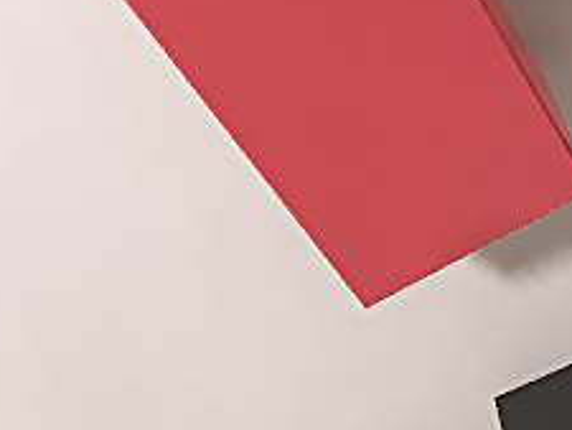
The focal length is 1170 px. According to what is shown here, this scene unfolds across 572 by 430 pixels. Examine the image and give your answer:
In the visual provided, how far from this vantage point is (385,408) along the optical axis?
1.126ft

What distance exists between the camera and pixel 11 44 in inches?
11.06

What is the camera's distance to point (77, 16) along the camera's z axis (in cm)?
27.7

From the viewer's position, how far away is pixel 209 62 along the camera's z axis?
225mm

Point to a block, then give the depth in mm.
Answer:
(321,26), 221 mm
